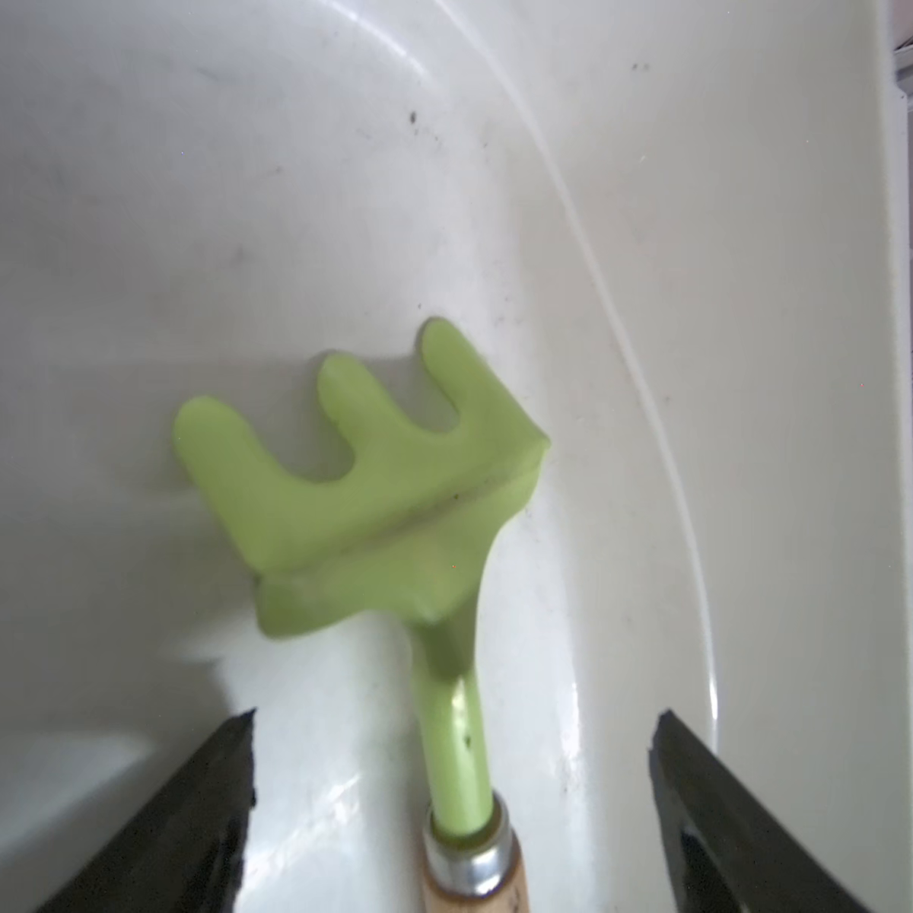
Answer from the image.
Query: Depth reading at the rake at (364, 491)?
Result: 87 mm.
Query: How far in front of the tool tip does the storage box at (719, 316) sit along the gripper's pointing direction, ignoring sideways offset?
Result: 46 mm.
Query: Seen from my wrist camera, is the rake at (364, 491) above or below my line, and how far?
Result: 42 mm up.
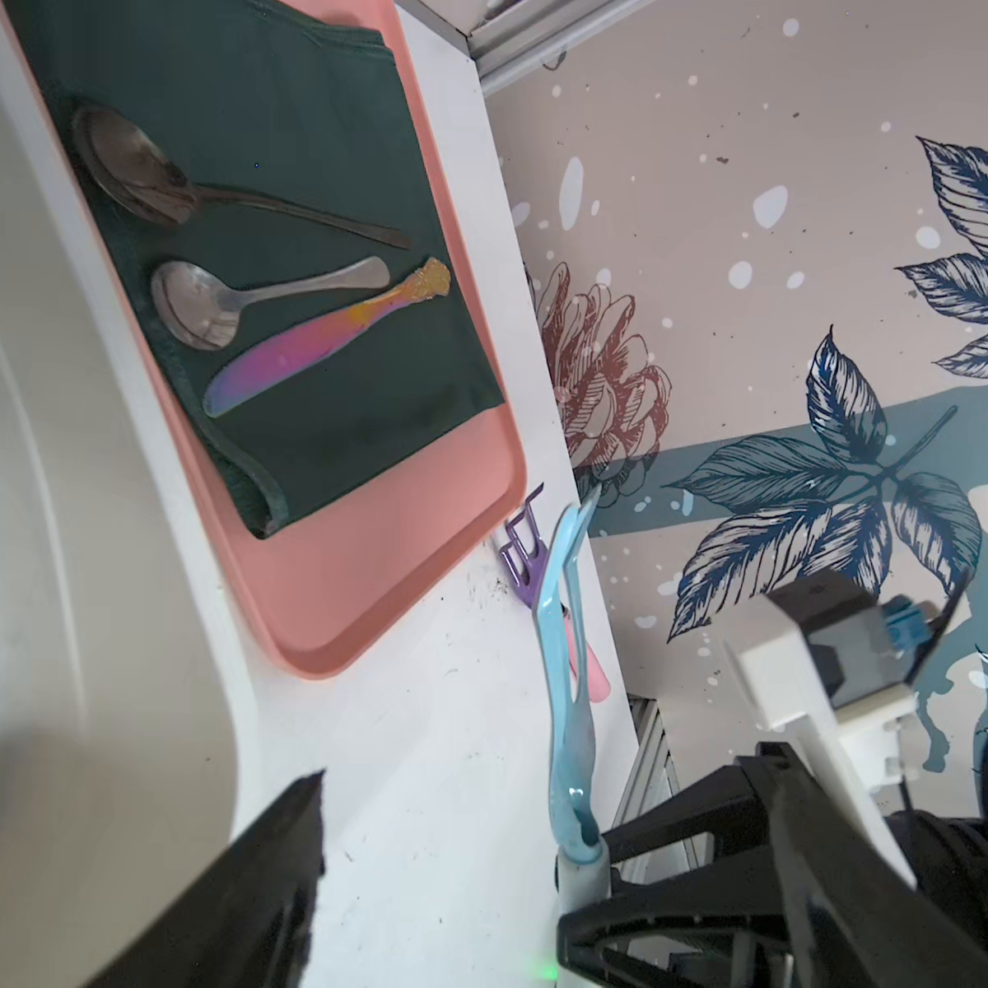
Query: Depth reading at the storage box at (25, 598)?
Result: 170 mm.
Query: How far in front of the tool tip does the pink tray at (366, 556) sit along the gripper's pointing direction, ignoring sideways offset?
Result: 202 mm.
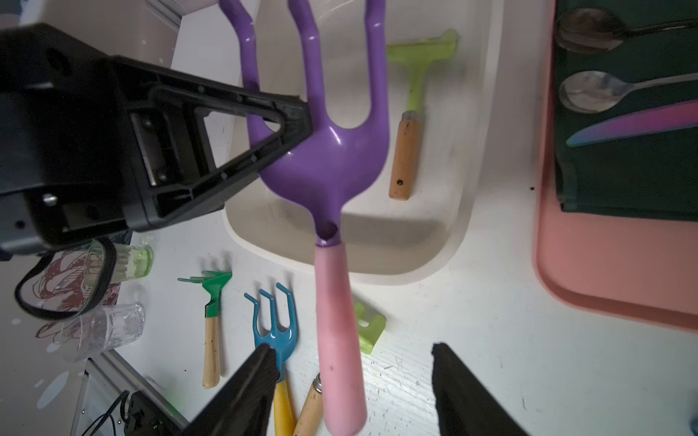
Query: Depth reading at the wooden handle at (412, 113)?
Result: 265 mm.
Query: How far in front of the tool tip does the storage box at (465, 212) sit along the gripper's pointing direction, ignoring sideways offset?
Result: 98 mm.
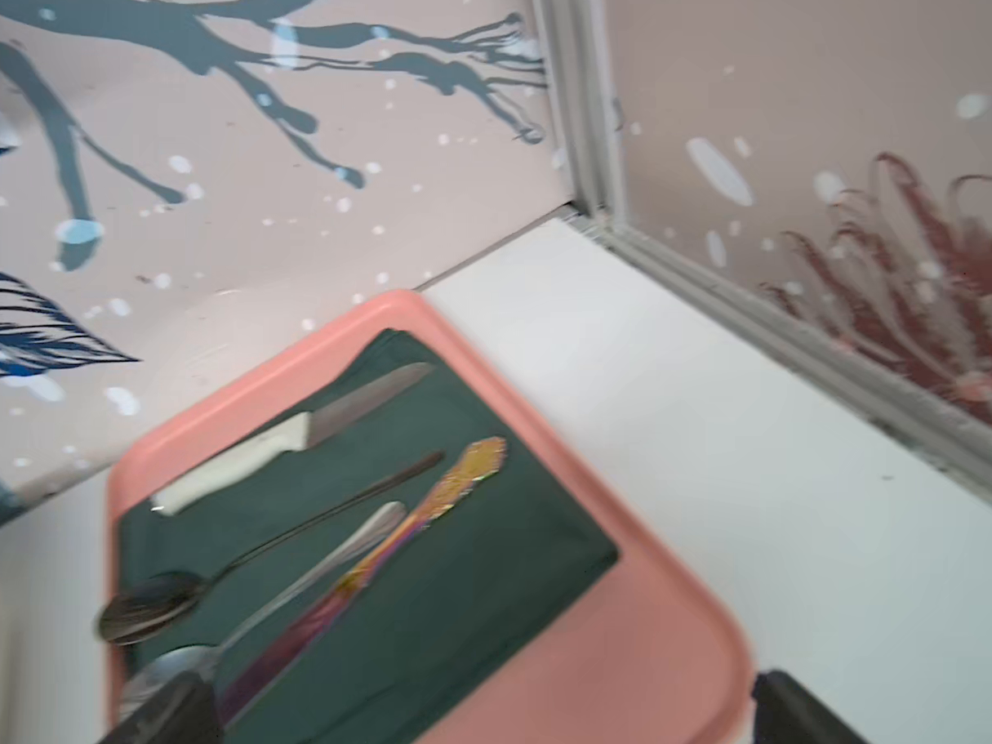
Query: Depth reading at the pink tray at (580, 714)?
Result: 231 mm.
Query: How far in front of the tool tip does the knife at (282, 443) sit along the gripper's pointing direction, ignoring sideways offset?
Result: 264 mm.
